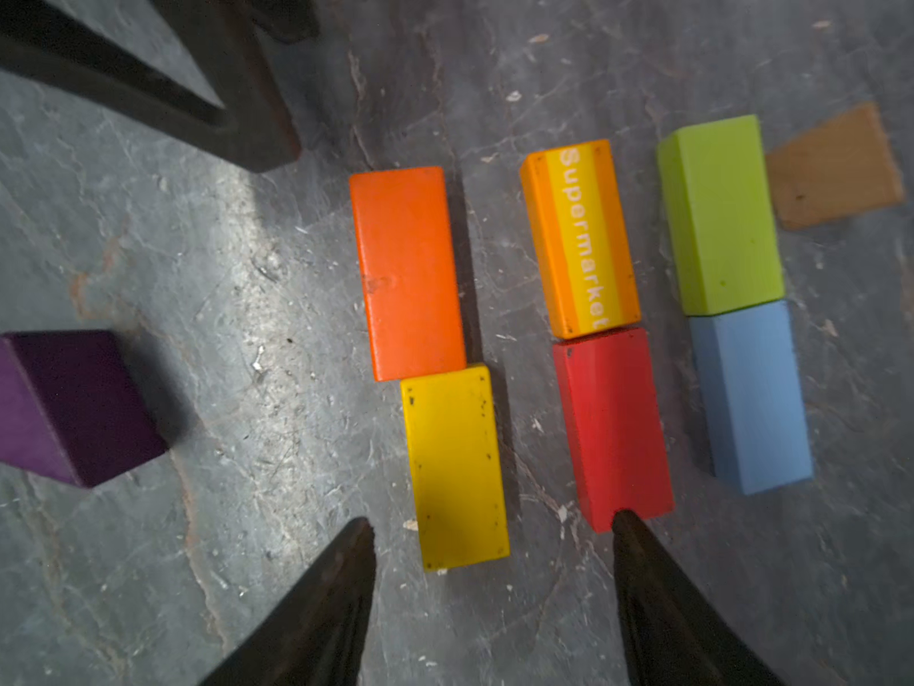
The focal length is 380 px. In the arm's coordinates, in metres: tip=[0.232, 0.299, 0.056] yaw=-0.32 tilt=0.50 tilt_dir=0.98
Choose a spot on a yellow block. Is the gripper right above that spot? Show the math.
Yellow block: pixel (453, 470)
Going straight down, the gripper lands at: (479, 503)
Error right in the image ≈ -0.008 m
Error up in the image ≈ 0.011 m
Image right, in the arm's axes = (cos(yaw), sin(yaw)) = (cos(-0.32), sin(-0.32)) = (0.949, -0.315)
Image up, in the arm's axes = (-sin(yaw), cos(yaw)) = (0.315, 0.949)
Move = error right × image right + error up × image up = -0.008 × (0.949, -0.315) + 0.011 × (0.315, 0.949) = (-0.004, 0.013) m
New position = tip + move = (0.232, 0.299) + (-0.004, 0.013) = (0.228, 0.312) m
Length of the move = √((-0.004)² + 0.013²) = 0.014 m
Lined up (within 0.02 m)? 0.014 < 0.02, so yes
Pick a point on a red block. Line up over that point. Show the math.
Red block: pixel (612, 427)
Going straight down, the gripper lands at: (479, 503)
Error right in the image ≈ 0.044 m
Error up in the image ≈ 0.022 m
Image right, in the arm's axes = (cos(yaw), sin(yaw)) = (cos(-0.32), sin(-0.32)) = (0.949, -0.315)
Image up, in the arm's axes = (-sin(yaw), cos(yaw)) = (0.315, 0.949)
Move = error right × image right + error up × image up = 0.044 × (0.949, -0.315) + 0.022 × (0.315, 0.949) = (0.049, 0.007) m
New position = tip + move = (0.232, 0.299) + (0.049, 0.007) = (0.281, 0.306) m
Length of the move = √(0.049² + 0.007²) = 0.049 m
Lined up before the move (within 0.02 m)? 0.049 ≥ 0.02, so no
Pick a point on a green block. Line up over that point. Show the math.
Green block: pixel (720, 215)
Going straight down, the gripper lands at: (479, 503)
Error right in the image ≈ 0.082 m
Error up in the image ≈ 0.089 m
Image right, in the arm's axes = (cos(yaw), sin(yaw)) = (cos(-0.32), sin(-0.32)) = (0.949, -0.315)
Image up, in the arm's axes = (-sin(yaw), cos(yaw)) = (0.315, 0.949)
Move = error right × image right + error up × image up = 0.082 × (0.949, -0.315) + 0.089 × (0.315, 0.949) = (0.106, 0.059) m
New position = tip + move = (0.232, 0.299) + (0.106, 0.059) = (0.338, 0.358) m
Length of the move = √(0.106² + 0.059²) = 0.121 m
Lined up before the move (within 0.02 m)? 0.121 ≥ 0.02, so no
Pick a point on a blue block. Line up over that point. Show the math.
Blue block: pixel (750, 398)
Going straight down, the gripper lands at: (479, 503)
Error right in the image ≈ 0.095 m
Error up in the image ≈ 0.031 m
Image right, in the arm's axes = (cos(yaw), sin(yaw)) = (cos(-0.32), sin(-0.32)) = (0.949, -0.315)
Image up, in the arm's axes = (-sin(yaw), cos(yaw)) = (0.315, 0.949)
Move = error right × image right + error up × image up = 0.095 × (0.949, -0.315) + 0.031 × (0.315, 0.949) = (0.100, -0.001) m
New position = tip + move = (0.232, 0.299) + (0.100, -0.001) = (0.332, 0.298) m
Length of the move = √(0.100² + (-0.001)²) = 0.100 m
Lined up before the move (within 0.02 m)? 0.100 ≥ 0.02, so no
